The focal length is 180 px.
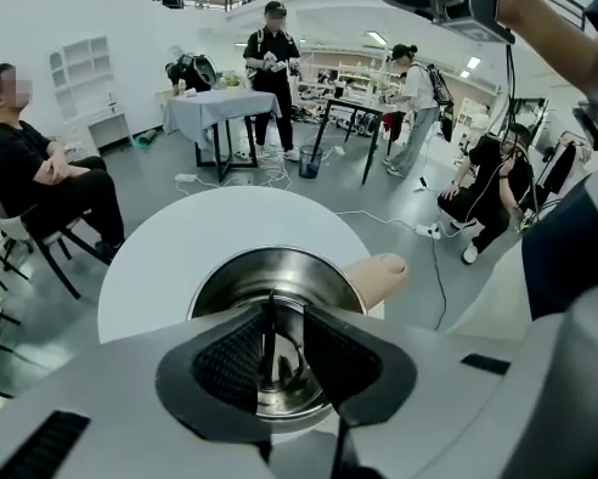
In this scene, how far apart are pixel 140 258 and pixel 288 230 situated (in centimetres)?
33.7

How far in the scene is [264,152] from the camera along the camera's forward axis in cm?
227.1

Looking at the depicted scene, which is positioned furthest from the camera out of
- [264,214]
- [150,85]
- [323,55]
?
[323,55]

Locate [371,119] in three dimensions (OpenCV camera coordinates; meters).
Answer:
(1.458, -2.296, 3.061)

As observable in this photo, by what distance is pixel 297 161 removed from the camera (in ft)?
7.307

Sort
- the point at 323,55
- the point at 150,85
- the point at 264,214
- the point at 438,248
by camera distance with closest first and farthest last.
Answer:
the point at 264,214
the point at 438,248
the point at 150,85
the point at 323,55

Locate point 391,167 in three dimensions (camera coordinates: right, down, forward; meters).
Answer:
(1.239, -0.925, 2.196)

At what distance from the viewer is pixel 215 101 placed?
1.074 meters

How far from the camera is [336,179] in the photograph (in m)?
2.021

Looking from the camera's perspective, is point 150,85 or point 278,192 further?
point 150,85

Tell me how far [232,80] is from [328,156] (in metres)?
1.588

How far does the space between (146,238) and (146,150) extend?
132.23 inches

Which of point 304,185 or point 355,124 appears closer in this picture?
point 304,185

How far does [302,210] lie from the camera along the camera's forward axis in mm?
479

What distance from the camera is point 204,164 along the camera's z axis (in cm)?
201.3

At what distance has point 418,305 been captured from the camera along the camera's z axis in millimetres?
1144

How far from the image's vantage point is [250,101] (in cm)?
125.3

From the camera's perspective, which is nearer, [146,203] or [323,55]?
[146,203]

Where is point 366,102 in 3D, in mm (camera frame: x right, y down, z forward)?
(718, -1372, 1541)

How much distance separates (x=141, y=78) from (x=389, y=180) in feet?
15.736

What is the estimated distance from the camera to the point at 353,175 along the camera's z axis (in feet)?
6.946

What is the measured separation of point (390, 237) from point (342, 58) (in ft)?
18.524

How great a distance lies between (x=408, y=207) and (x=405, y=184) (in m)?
0.510
